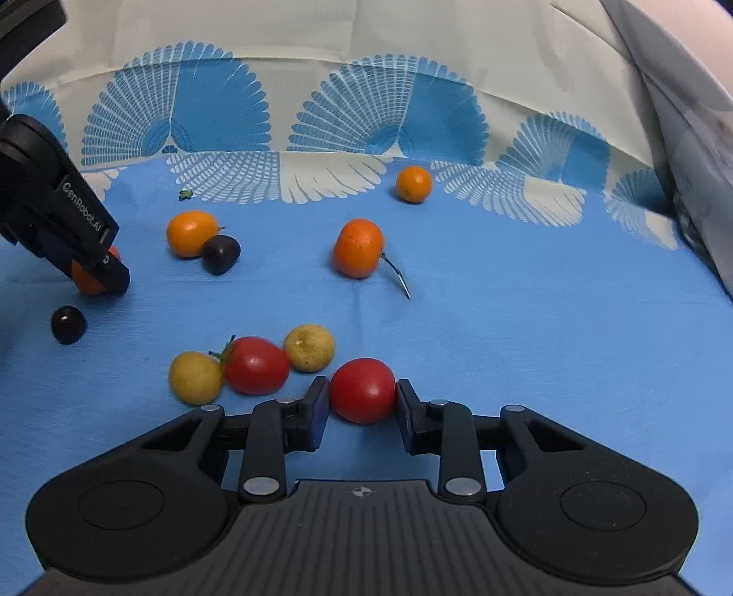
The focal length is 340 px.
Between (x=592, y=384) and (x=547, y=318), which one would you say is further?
(x=547, y=318)

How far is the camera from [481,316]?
0.712 feet

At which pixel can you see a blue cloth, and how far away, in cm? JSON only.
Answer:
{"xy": [550, 344], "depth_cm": 20.5}

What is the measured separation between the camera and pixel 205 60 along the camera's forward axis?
0.994 ft

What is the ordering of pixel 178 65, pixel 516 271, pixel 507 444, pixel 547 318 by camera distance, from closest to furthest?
1. pixel 507 444
2. pixel 547 318
3. pixel 516 271
4. pixel 178 65

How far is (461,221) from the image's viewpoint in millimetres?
316

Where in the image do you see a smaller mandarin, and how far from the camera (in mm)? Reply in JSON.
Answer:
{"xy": [414, 184], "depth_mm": 318}

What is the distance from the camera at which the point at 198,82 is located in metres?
0.315

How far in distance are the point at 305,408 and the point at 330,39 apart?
0.419 m

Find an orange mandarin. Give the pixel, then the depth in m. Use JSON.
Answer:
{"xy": [192, 232], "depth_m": 0.218}

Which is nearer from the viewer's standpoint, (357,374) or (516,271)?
(357,374)

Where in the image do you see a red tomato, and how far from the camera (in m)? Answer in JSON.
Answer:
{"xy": [362, 389], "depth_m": 0.131}

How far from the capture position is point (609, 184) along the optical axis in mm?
496

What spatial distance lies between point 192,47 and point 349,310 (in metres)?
0.383

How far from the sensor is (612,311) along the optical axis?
241mm

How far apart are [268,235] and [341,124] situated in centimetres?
21.7

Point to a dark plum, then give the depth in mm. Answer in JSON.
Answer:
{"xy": [221, 253], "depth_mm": 212}

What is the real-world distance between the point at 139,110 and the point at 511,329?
0.472 meters

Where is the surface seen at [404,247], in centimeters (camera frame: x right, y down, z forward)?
(3.2, -4.6, 26.6)

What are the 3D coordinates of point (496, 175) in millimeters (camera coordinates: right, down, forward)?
(173, -170, 399)

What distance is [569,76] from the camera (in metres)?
0.376

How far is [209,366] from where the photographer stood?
0.481ft
